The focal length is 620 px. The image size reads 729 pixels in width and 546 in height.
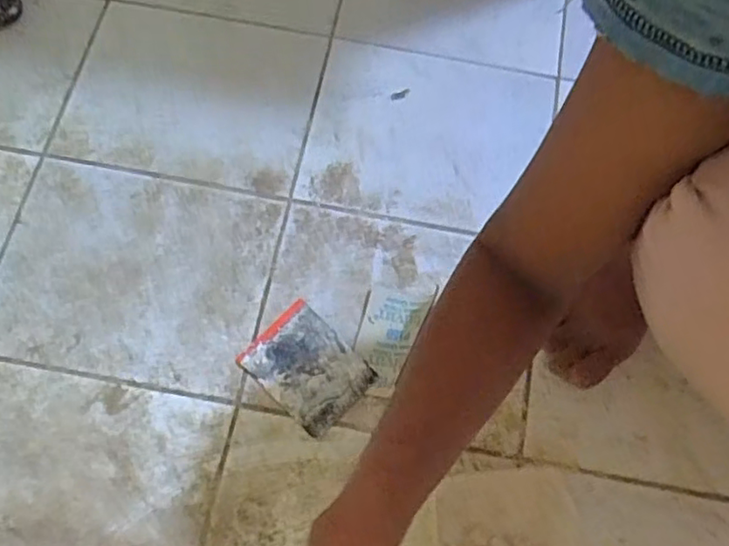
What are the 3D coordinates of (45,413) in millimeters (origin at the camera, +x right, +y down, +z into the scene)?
(-273, 121, 539)

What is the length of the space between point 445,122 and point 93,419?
1.432 feet

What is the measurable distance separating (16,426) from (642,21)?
1.803 feet

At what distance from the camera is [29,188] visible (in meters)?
0.607

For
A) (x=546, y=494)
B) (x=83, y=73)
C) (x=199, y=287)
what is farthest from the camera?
(x=83, y=73)

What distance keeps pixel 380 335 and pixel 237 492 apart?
0.587 ft

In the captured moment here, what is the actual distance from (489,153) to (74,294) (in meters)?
0.420

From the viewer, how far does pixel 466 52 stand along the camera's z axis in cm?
66.5

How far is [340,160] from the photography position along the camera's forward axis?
2.036 ft

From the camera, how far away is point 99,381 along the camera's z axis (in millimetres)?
549

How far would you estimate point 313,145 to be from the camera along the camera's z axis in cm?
62.5

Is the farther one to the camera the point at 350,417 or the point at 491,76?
the point at 491,76

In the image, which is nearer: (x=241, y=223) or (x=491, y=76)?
(x=241, y=223)

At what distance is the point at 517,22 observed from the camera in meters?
0.676

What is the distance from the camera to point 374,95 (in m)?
0.641

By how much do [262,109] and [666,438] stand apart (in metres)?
0.494

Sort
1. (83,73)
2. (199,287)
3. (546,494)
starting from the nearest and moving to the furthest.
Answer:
(546,494), (199,287), (83,73)

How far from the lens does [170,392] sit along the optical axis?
21.55 inches

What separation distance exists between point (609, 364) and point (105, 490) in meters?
0.440

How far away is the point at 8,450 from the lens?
0.527 m

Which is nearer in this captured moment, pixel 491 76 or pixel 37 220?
pixel 37 220

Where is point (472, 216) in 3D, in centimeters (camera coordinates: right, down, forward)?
(10.6, -5.5, 60.4)

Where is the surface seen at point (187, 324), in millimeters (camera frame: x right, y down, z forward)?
(-161, 47, 568)
